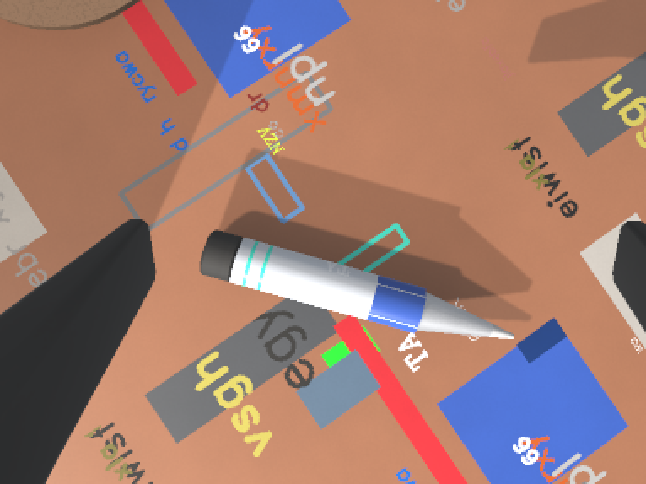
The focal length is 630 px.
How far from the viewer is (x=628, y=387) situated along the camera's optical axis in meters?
0.230

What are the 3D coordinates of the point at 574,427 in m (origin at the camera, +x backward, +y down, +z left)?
(-0.231, 0.068, -0.093)

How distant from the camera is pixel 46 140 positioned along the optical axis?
0.756ft

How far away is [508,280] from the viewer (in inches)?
9.03

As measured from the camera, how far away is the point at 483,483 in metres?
0.232

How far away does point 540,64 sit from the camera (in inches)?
8.93

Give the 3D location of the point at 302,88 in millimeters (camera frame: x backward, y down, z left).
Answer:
(-228, -57, 7)

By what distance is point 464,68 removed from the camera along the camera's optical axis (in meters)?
0.227

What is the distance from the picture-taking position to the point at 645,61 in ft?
0.742

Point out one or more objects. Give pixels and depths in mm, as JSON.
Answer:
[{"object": "marker", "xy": [336, 287], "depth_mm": 214}]

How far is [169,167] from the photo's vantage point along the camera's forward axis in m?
0.230
